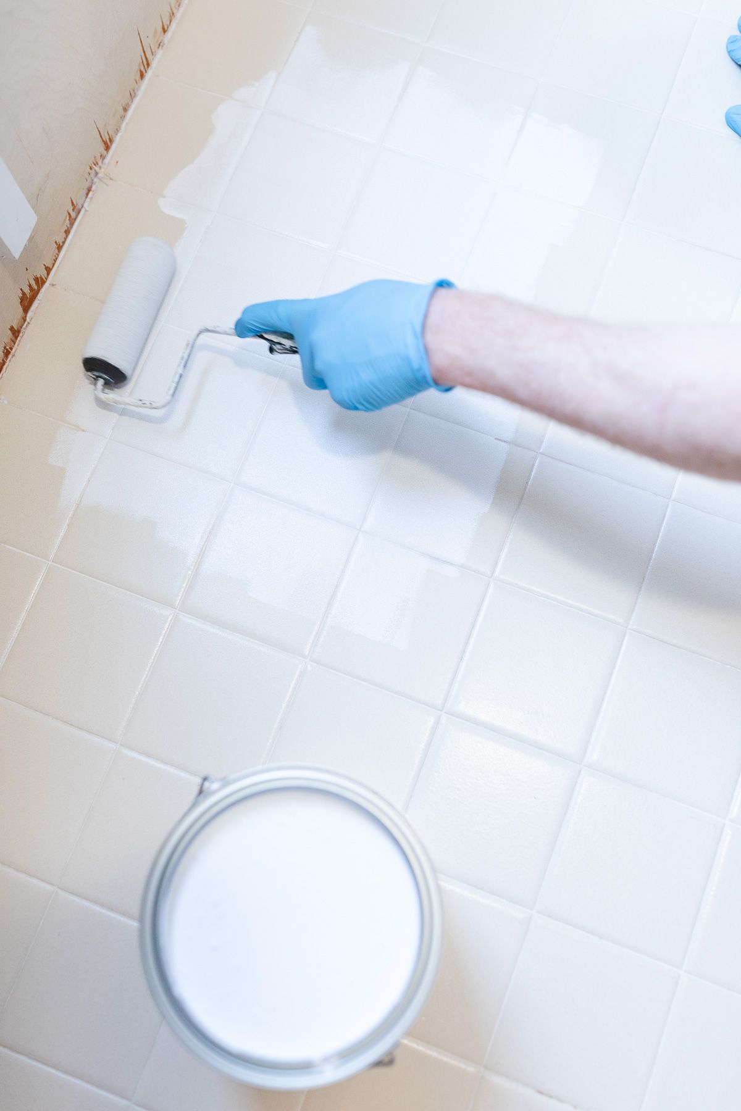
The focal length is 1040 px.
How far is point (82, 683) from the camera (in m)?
0.742
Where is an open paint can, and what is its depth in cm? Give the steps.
Position in the image: (290, 927)
Edges: (288, 768), (294, 1088)
Size in the image = sqrt((294 - 288)^2 + (1088 - 768)^2) = 320 px
True size ≈ 17.8 cm
Depth = focal length * true size / size in the image = 1040 * 17.8 / 320 = 57.9 cm
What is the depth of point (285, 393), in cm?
78.8
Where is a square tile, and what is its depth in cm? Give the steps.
Position in the image: (631, 868)
Edges: (580, 781), (682, 959)
Size in the image = sqrt((682 - 580)^2 + (959 - 781)^2) = 205 px
True size ≈ 14.3 cm
Depth = focal length * true size / size in the image = 1040 * 14.3 / 205 = 72.5 cm
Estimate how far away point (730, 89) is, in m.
0.859
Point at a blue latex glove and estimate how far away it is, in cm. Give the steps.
Position in the image: (357, 341)
Edges: (237, 321), (425, 352)
Size in the image = sqrt((425 - 237)^2 + (352 - 321)^2) = 191 px
True size ≈ 12.8 cm
Depth = focal length * true size / size in the image = 1040 * 12.8 / 191 = 69.7 cm
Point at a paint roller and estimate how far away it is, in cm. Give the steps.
Position in the image: (138, 324)
Edges: (89, 378), (173, 273)
Size in the image = sqrt((173 - 89)^2 + (378 - 273)^2) = 134 px
True size ≈ 9.9 cm
Depth = focal length * true size / size in the image = 1040 * 9.9 / 134 = 76.8 cm
